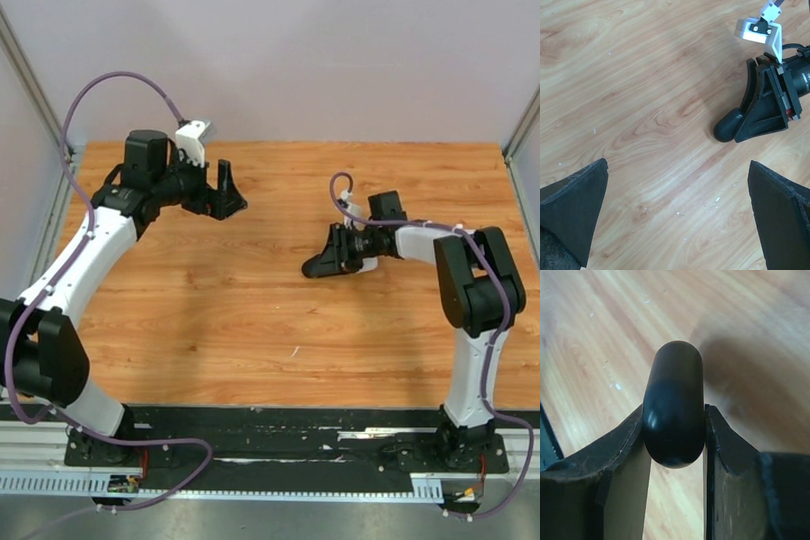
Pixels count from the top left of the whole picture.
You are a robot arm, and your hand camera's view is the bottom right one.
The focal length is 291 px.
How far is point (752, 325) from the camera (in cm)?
13.1
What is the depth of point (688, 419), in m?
0.105
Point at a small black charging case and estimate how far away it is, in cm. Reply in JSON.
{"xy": [673, 381], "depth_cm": 11.3}
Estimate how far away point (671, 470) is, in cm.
20.2
